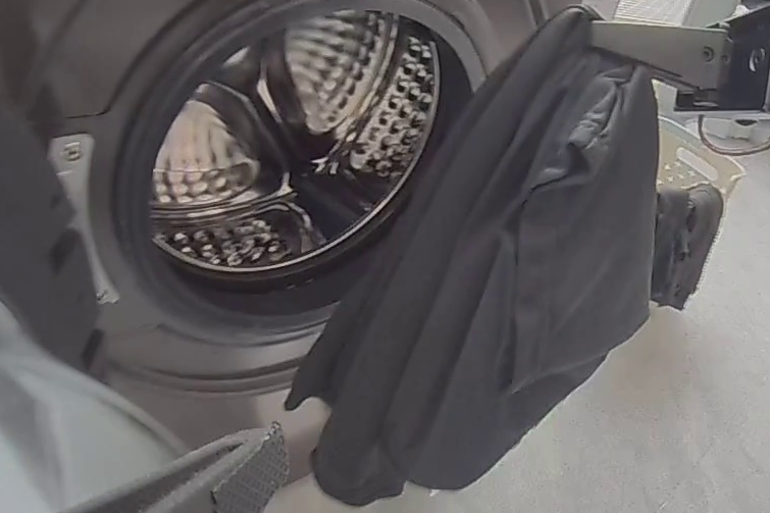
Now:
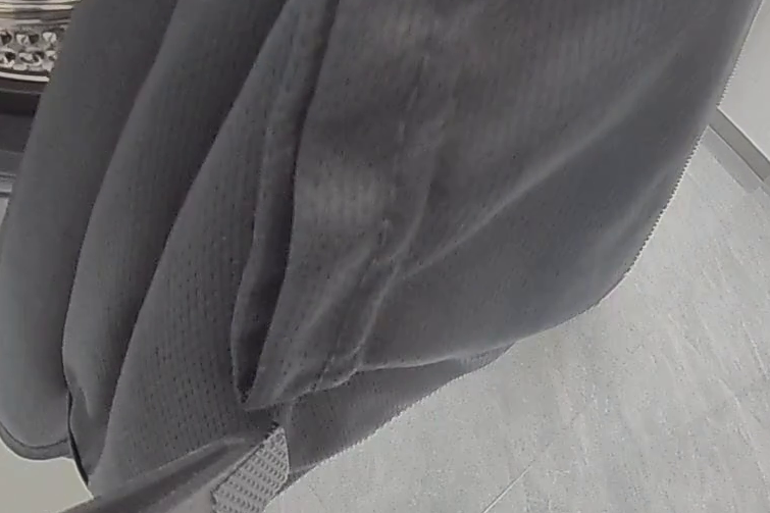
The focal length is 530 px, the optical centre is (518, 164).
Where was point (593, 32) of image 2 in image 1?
[546, 248]
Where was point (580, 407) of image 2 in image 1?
[706, 448]
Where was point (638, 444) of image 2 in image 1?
[765, 472]
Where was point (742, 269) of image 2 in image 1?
out of view
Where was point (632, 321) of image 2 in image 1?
[747, 367]
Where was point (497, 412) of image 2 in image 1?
[631, 461]
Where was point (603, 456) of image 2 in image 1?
[732, 487]
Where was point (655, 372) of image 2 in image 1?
out of view
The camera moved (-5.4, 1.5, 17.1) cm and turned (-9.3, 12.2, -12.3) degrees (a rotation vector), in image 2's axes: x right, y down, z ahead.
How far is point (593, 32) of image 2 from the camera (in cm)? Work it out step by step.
Same point in image 1: (546, 248)
Lens distortion: small
With the camera's turn undone = (546, 248) rotated by (9.3, -12.2, 12.3) degrees = (424, 154)
Shift in x = 424 - 593 = -169 px
Pixels from centre = 424 - 518 = -94 px
Depth = (focal length · move right - pixels from centre · move ahead) / shift = (530 · (-5.4) - (-94) · 17.1) / (-169) = (-2862 - (-1607.4)) / (-169) = -1254.6 / (-169) = 7.4 cm
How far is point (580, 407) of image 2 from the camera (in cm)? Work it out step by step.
Same point in image 1: (706, 448)
Lens distortion: too large to triangulate
Depth ≈ 77.8 cm
